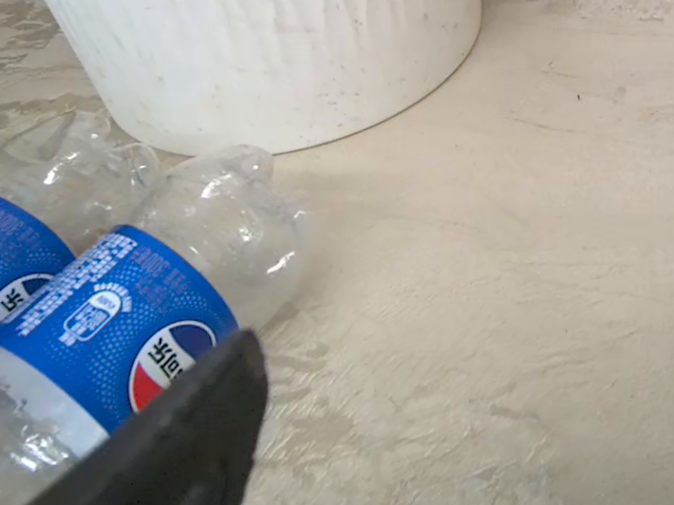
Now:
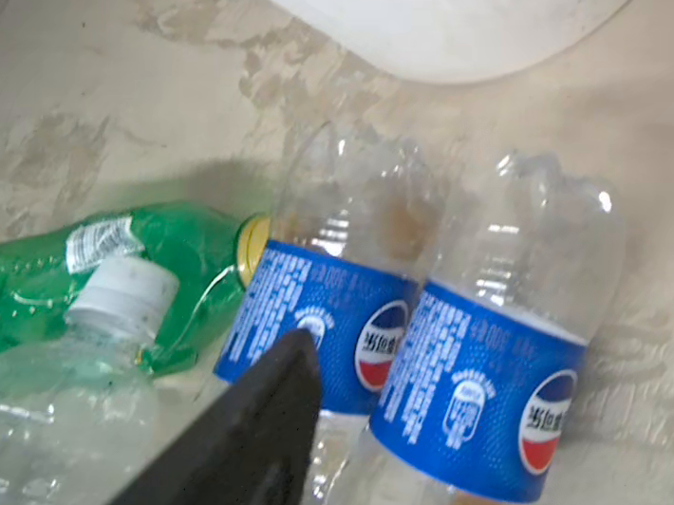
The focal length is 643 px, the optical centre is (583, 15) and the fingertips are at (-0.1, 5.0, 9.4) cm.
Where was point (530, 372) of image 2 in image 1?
[173, 306]
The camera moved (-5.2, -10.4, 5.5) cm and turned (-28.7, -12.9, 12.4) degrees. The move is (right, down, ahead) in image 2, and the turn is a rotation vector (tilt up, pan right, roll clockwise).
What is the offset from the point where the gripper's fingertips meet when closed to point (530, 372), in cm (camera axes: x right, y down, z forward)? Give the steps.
Match in image 1: (173, 306)
Lens distortion: small
Corrected for the turn = (173, 306) rotated by (28.7, 12.9, -12.4) degrees = (410, 8)
Disparity in y = 8 − 372 = -364 px
Pixels from centre = 8 − 15 = -7 px
Depth = (focal length × move down − pixels from centre × move ahead) / disparity = (643 × (-10.4) − (-7) × 5.5) / (-364) = (-6687.2 − (-38.5)) / (-364) = -6648.7 / (-364) = 18.3 cm
Right of the camera ≈ -1.5 cm
Down from the camera ≈ 9.5 cm
Offset = (right, down, depth) − fingertips = (-1.5, 9.5, 18.3) − (-0.1, 5.0, 9.4) = (-1.4, 4.5, 8.9) cm
Would the fingertips close on that exact spot? no
